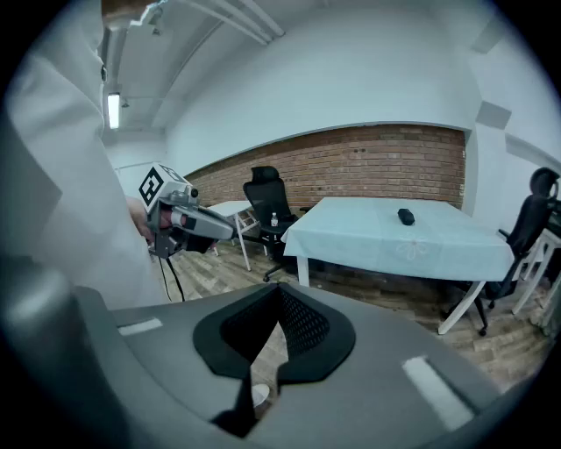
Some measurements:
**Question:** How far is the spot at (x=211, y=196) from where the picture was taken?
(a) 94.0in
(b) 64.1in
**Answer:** a

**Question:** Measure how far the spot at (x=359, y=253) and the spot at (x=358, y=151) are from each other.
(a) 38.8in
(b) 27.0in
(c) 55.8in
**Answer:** a

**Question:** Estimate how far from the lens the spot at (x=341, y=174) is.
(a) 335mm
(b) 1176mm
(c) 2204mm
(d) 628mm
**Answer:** b

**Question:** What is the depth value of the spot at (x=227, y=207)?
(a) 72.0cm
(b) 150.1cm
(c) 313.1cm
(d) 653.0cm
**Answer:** b

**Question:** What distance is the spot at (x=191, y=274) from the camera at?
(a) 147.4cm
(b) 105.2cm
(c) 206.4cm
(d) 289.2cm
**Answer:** a

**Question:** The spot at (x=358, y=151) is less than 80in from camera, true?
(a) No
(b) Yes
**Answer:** b

